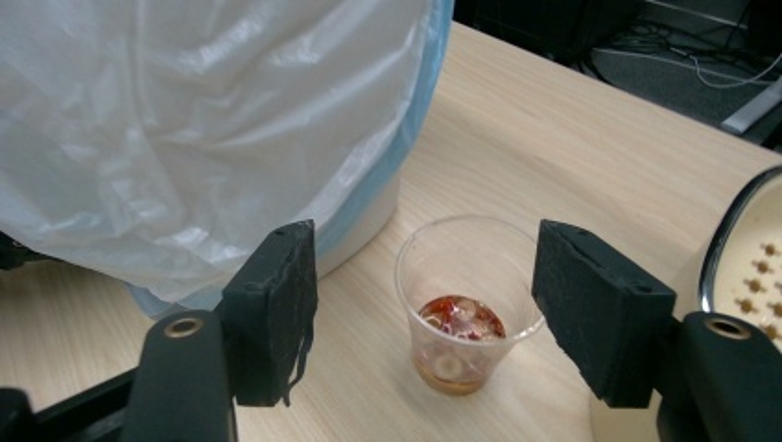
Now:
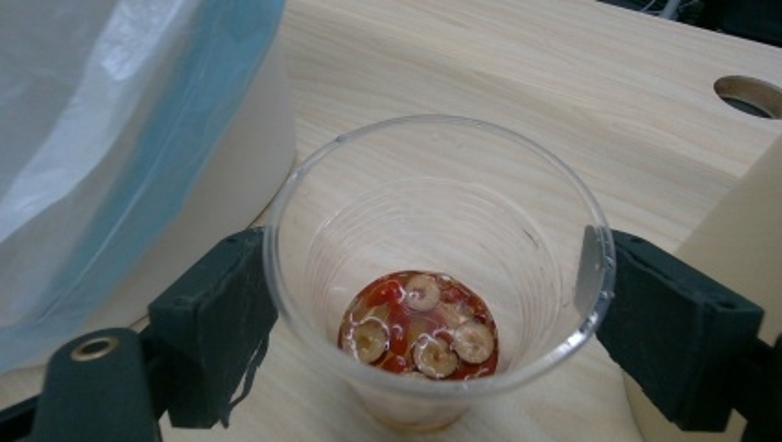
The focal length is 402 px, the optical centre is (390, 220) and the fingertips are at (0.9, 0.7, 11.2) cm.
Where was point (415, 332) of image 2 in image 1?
[458, 331]
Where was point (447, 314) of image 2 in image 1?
[478, 325]
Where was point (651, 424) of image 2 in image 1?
[604, 426]
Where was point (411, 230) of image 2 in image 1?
[465, 271]
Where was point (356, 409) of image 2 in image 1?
[414, 374]
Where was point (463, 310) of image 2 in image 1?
[489, 325]
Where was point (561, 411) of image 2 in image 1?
[542, 403]
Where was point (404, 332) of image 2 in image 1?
[451, 331]
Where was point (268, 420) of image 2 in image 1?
[362, 370]
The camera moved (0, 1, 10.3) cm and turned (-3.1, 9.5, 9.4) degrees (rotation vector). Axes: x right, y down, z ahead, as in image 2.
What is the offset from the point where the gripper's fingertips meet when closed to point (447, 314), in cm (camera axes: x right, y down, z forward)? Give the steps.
Same point in image 1: (478, 325)
Lens distortion: small
With the camera's turn undone = (478, 325) rotated by (3.1, -9.5, -9.4) degrees = (423, 290)
Parallax in x = 423 - 447 = -24 px
Pixels from centre = 423 - 390 = 33 px
Depth = (focal length * move right - pixels from centre * move ahead) / parallax = (402 * 0 - 33 * 10.3) / (-24) = (0 - 339.9) / (-24) = -339.9 / (-24) = 14.2 cm
Right of the camera = (x - centre x) * depth / focal length = (447 - 390) * 14.2 / 402 = 2.0 cm
Down from the camera = (y - centre y) * depth / focal length = (314 - 220) * 14.2 / 402 = 3.3 cm
From the fingertips = (right, down, depth) - fingertips = (2.0, 3.3, 14.2) - (0.9, 0.7, 11.2) = (1.1, 2.6, 3.0) cm
Between the fingers? no
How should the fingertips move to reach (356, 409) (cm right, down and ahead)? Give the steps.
Same point in image 1: (414, 374)
Lens distortion: small
With the camera's turn undone = (414, 374) rotated by (3.1, -9.5, -9.4) degrees = (370, 349)
Parallax in y = 349 - 409 = -60 px
Pixels from centre = 349 - 220 = 129 px
Depth = (focal length * move down - pixels from centre * move ahead) / parallax = (402 * 1 - 129 * 10.3) / (-60) = (402 - 1328.7) / (-60) = -926.7 / (-60) = 15.4 cm
Right of the camera = (x - centre x) * depth / focal length = (356 - 390) * 15.4 / 402 = -1.3 cm
Down from the camera = (y - centre y) * depth / focal length = (409 - 220) * 15.4 / 402 = 7.2 cm
From the fingertips = (right, down, depth) - fingertips = (-1.3, 7.2, 15.4) - (0.9, 0.7, 11.2) = (-2.2, 6.5, 4.2) cm
Between the fingers? no
